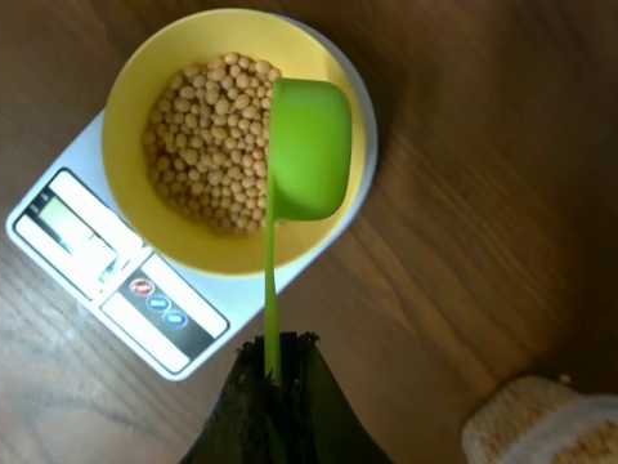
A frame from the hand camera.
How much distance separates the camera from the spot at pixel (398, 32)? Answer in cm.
about 27.0 centimeters
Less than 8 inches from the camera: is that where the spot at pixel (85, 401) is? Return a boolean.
false
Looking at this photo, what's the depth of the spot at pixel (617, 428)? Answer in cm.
about 25.2 centimeters
